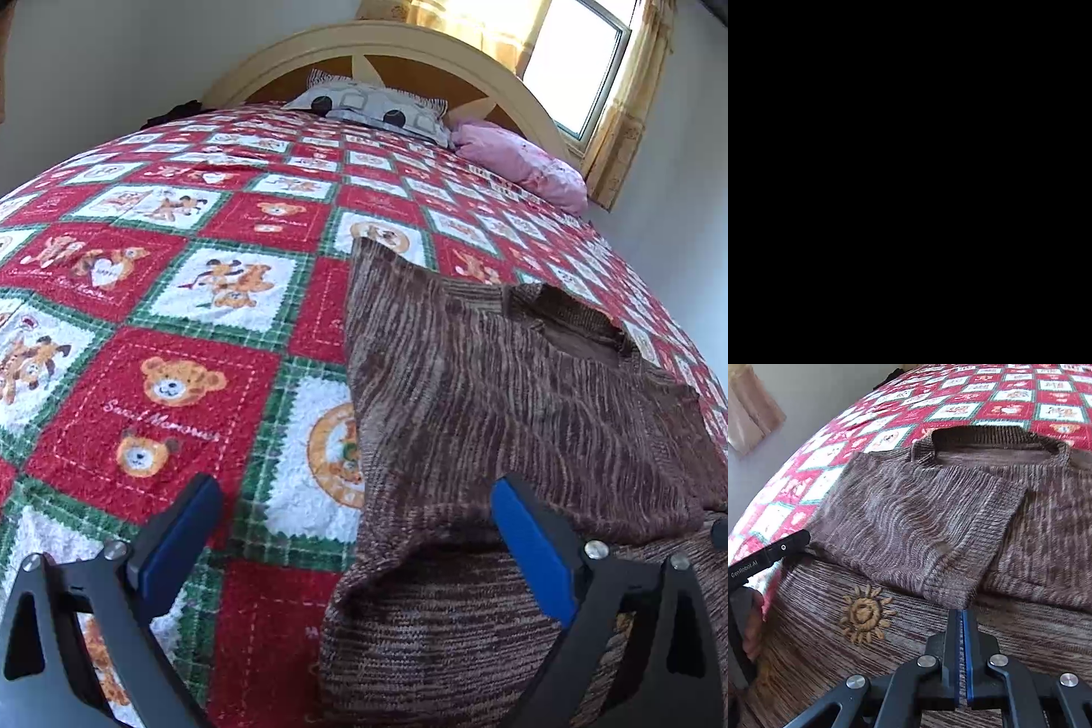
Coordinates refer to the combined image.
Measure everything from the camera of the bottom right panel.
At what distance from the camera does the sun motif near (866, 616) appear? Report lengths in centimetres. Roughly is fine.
18 cm
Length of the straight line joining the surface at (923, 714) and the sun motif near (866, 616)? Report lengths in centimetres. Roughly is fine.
9 cm
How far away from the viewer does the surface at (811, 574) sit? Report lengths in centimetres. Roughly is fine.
24 cm
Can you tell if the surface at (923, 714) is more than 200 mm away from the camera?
nope
